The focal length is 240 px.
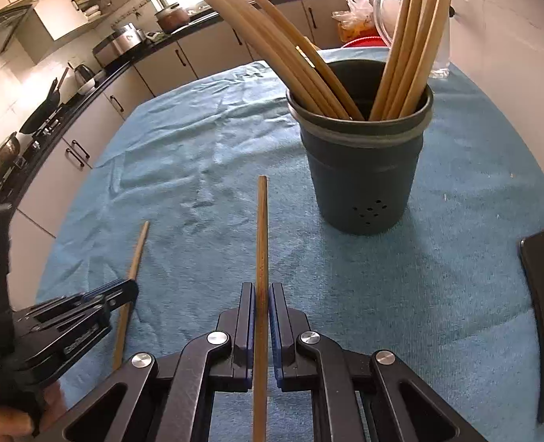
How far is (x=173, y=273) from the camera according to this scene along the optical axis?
19.6 centimetres

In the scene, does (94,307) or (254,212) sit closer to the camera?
(94,307)

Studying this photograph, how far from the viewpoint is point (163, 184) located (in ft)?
0.883

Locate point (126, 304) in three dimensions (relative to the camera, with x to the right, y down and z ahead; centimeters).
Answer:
(-13.6, 7.8, 19.0)

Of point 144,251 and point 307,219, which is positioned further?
point 144,251

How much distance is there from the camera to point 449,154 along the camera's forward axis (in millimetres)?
186

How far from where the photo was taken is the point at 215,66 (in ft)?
3.989

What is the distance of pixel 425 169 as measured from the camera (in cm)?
18.5

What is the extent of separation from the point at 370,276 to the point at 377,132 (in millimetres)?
98

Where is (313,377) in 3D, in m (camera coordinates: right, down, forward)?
(0.013, 0.045, 0.059)

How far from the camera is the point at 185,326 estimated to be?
167mm

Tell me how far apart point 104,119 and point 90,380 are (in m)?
1.295

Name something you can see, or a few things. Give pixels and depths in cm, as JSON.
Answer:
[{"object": "dark utensil holder", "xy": [361, 174], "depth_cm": 11.8}]

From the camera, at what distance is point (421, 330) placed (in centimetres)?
12.2

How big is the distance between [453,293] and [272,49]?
0.609 ft

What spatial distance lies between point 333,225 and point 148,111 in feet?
1.558

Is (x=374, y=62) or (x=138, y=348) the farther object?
(x=138, y=348)

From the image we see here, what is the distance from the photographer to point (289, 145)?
244 mm
